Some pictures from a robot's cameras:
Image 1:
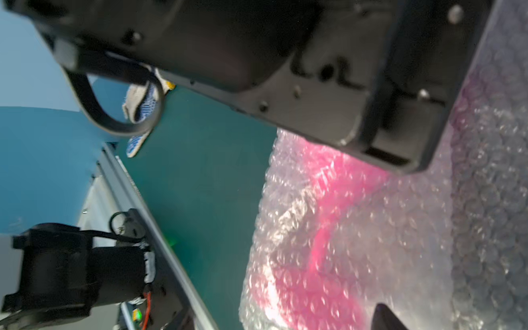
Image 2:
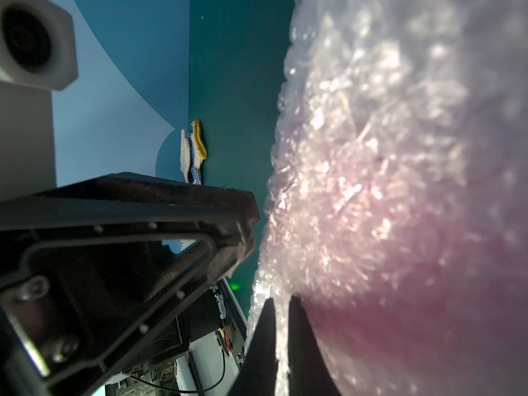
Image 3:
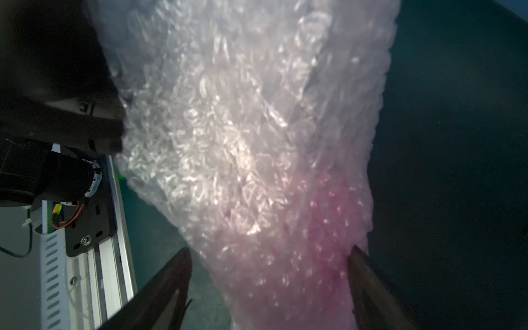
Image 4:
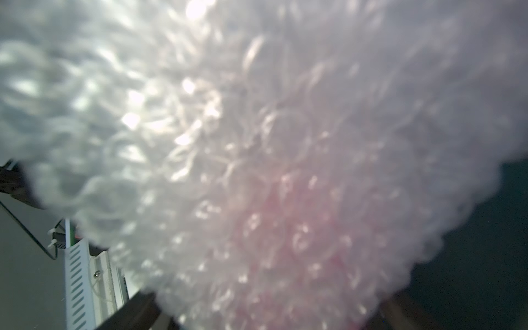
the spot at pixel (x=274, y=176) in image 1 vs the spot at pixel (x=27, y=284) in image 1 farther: the spot at pixel (x=27, y=284) in image 1
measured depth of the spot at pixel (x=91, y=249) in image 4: 0.33 m
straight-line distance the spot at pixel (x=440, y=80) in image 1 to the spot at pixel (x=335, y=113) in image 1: 0.03 m
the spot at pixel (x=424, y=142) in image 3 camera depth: 0.27 m
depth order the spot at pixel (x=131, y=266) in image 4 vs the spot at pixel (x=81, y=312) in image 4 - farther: the spot at pixel (x=81, y=312) in image 4
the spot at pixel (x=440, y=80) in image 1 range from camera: 0.07 m
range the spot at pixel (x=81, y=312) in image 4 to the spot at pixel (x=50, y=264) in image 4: 0.13 m
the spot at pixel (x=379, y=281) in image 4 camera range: 0.08 m
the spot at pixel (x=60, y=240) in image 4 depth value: 0.35 m
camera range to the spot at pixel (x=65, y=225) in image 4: 0.37 m
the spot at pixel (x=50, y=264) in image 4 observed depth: 0.33 m
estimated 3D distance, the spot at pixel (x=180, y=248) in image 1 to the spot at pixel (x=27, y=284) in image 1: 0.14 m
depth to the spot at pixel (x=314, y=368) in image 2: 0.06 m
